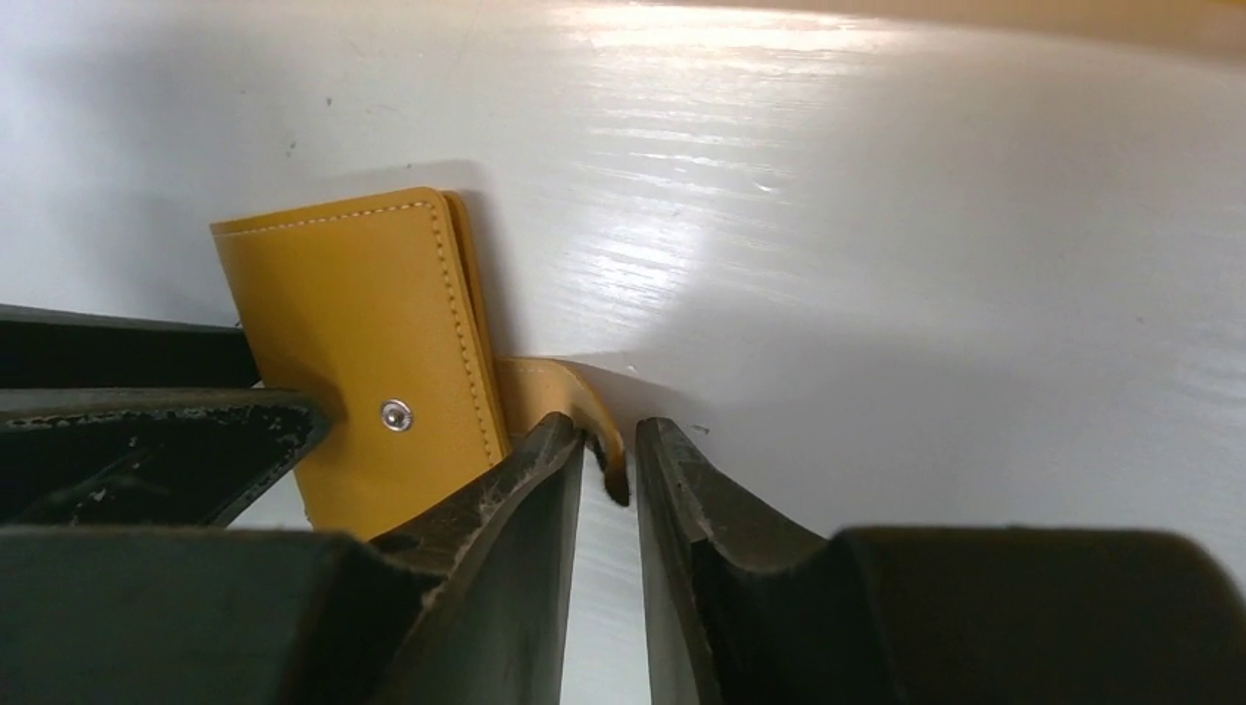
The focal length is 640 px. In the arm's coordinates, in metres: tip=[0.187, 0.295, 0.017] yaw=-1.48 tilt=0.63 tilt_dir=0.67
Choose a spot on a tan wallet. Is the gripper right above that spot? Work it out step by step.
Tan wallet: pixel (351, 275)
Spot straight below the gripper: (608, 426)
Error right in the picture ≈ -0.062 m
Error up in the picture ≈ 0.033 m
Picture right, in the arm's axes = (cos(yaw), sin(yaw)) = (cos(-1.48), sin(-1.48)) = (0.091, -0.996)
Picture up, in the arm's axes = (-sin(yaw), cos(yaw)) = (0.996, 0.091)
Move = error right × picture right + error up × picture up = -0.062 × (0.091, -0.996) + 0.033 × (0.996, 0.091) = (0.027, 0.065) m
Target = tip + move = (0.187, 0.295) + (0.027, 0.065) = (0.214, 0.360) m
Length of the move = √(0.027² + 0.065²) = 0.070 m
Lined up (within 0.02 m)? 0.070 ≥ 0.02, so no
